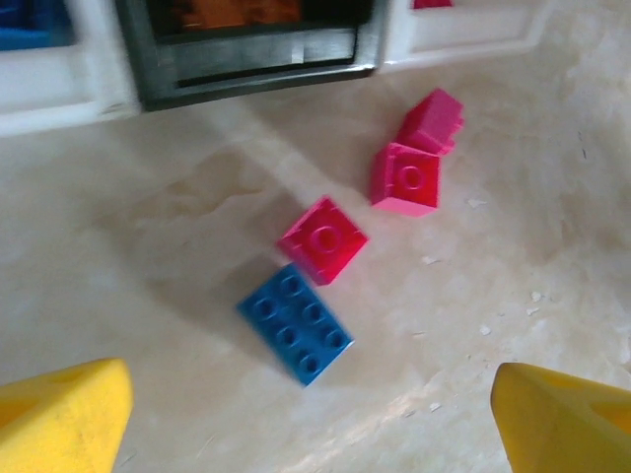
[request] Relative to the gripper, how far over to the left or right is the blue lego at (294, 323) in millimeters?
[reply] left: 8
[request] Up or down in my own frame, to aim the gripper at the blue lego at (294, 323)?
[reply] down
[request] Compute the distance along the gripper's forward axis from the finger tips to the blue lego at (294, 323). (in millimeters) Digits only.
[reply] 71
